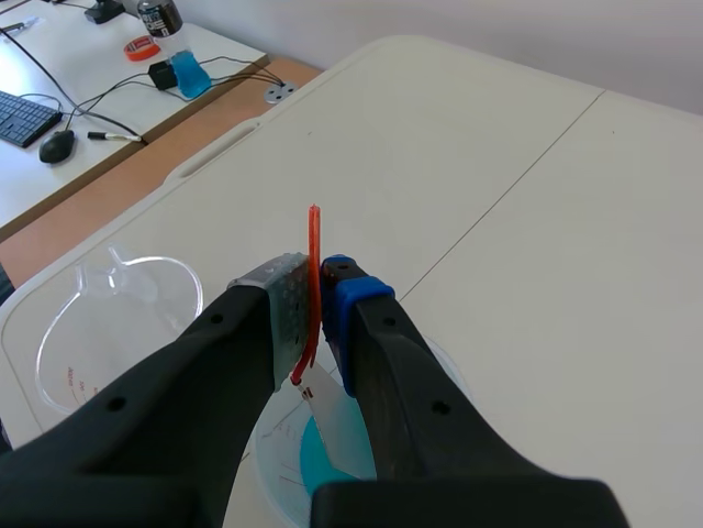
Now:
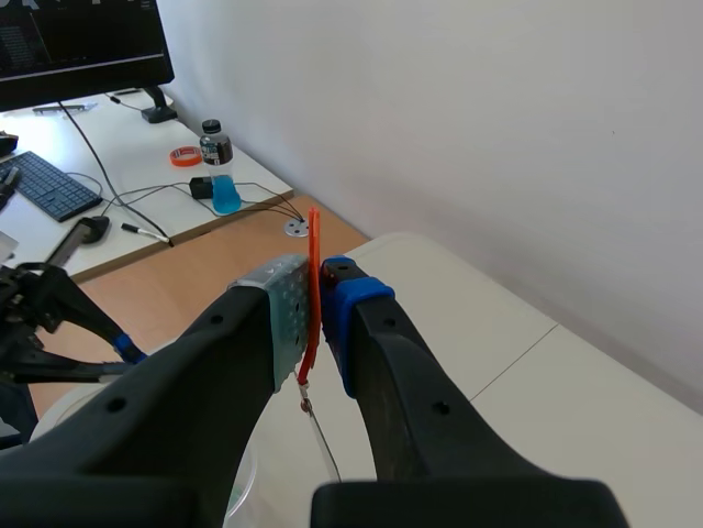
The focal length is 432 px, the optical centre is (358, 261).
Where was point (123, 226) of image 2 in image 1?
[89, 135]
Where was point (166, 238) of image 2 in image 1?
[137, 136]
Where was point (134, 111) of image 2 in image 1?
[78, 12]
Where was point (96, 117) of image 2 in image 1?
[39, 33]
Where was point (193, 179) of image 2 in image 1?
[152, 67]
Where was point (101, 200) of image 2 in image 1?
[61, 115]
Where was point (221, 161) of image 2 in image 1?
[169, 29]
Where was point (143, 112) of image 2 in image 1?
[87, 13]
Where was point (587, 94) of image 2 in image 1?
out of view
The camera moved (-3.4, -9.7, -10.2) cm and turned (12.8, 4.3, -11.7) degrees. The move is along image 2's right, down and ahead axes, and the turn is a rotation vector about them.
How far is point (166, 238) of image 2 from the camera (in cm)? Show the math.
Same point in image 1: (137, 136)
Lens distortion: small
With the camera's turn undone = (137, 136) rotated by (-12.8, -4.3, 11.7) degrees = (127, 188)
Parallax in y = 188 − 238 = -50 px
Pixels from centre = 188 − 261 = -73 px
Depth = (focal length × move down − pixels from centre × move ahead) ÷ parallax = (432 × (-9.7) − (-73) × (-10.2)) ÷ (-50) = (-4190.4 − 744.6) ÷ (-50) = -4935 ÷ (-50) = 98.7 cm
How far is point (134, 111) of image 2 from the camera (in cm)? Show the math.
Same point in image 1: (78, 12)
Lens distortion: small
With the camera's turn undone = (78, 12) rotated by (-12.8, -4.3, 11.7) degrees = (108, 70)
Parallax in y = 70 − 111 = -41 px
Pixels from centre = 70 − 261 = -191 px
Depth = (focal length × move down − pixels from centre × move ahead) ÷ parallax = (432 × (-9.7) − (-191) × (-10.2)) ÷ (-41) = (-4190.4 − 1948.2) ÷ (-41) = -6138.6 ÷ (-41) = 149.7 cm
